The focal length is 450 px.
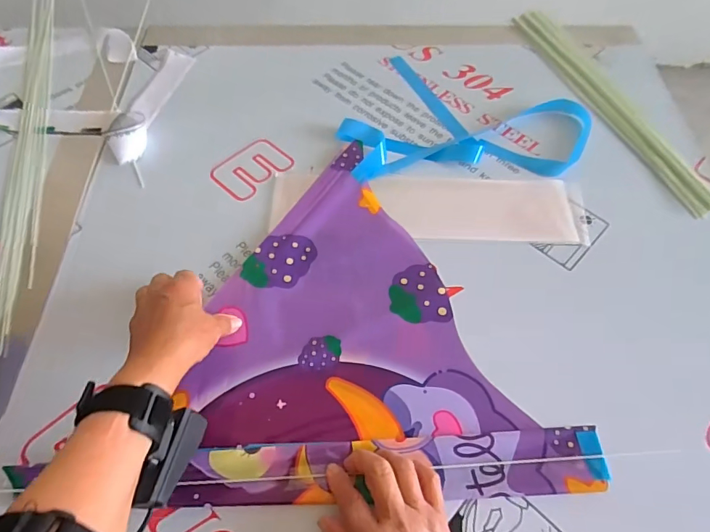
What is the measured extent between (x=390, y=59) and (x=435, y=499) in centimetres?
59.7

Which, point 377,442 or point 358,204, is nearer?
point 377,442

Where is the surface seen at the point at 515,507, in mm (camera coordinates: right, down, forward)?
(135, 205, 382)

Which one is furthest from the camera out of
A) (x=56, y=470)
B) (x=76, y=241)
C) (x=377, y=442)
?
(x=76, y=241)

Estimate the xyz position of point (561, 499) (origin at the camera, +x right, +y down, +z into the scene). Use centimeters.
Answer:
(30.9, 34.9, 67.5)

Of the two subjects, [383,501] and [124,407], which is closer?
[124,407]

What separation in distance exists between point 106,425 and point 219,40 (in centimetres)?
61.3

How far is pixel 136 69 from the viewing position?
0.667 meters

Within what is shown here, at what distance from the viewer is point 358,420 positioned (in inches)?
16.40

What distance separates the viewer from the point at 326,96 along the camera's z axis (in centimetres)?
64.4

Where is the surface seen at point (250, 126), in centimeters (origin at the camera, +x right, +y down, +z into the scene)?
(-14.1, -18.9, 61.1)

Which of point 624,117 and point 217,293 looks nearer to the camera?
point 217,293

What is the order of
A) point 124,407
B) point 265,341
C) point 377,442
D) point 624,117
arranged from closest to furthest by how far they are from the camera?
point 124,407, point 377,442, point 265,341, point 624,117

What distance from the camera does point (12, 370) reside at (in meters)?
0.438

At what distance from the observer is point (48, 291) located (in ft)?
1.588

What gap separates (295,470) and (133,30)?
2.313ft

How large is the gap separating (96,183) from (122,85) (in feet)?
0.590

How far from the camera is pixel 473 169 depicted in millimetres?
575

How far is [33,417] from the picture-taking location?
42.0 cm

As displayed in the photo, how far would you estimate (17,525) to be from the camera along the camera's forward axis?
0.733 ft

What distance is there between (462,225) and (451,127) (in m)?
0.157

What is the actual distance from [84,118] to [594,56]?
2.463ft

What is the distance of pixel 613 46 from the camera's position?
0.708 m
